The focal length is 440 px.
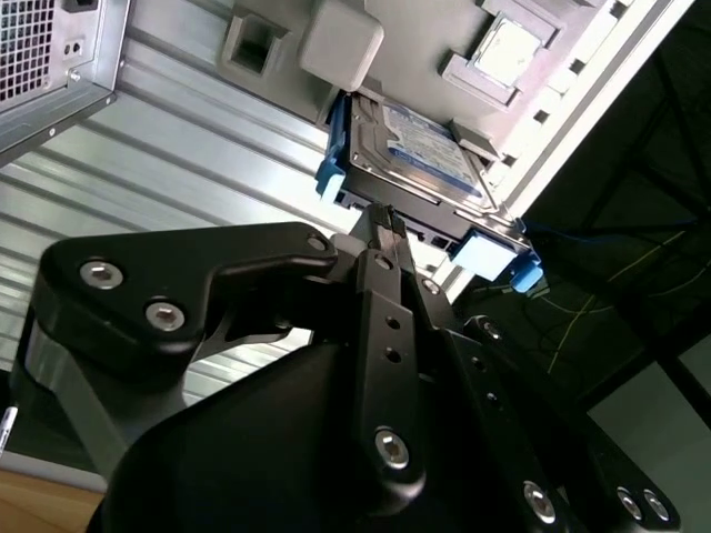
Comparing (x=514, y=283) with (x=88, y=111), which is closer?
(x=514, y=283)

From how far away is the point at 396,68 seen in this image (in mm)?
307

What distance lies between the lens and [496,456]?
0.071 meters

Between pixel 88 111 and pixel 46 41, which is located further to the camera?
pixel 88 111

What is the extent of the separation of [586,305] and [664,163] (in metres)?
0.514

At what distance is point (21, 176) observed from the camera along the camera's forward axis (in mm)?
363

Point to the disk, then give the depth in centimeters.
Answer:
(417, 150), 24.8 centimeters

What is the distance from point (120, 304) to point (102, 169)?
348mm

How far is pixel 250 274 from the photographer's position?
0.314ft

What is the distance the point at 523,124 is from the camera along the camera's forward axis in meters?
0.338

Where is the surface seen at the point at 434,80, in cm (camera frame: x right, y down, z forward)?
(5.7, -13.1, 31.1)

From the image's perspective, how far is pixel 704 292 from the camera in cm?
146.8

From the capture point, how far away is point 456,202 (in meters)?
0.212

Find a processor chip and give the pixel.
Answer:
[506, 46]

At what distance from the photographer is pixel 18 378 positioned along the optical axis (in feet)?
0.261

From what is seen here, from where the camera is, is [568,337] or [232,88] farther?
[568,337]

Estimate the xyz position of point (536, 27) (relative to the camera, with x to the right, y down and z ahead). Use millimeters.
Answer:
(119, -156, 285)

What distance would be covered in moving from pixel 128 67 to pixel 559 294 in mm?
1451

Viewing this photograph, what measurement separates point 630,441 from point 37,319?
1.978m
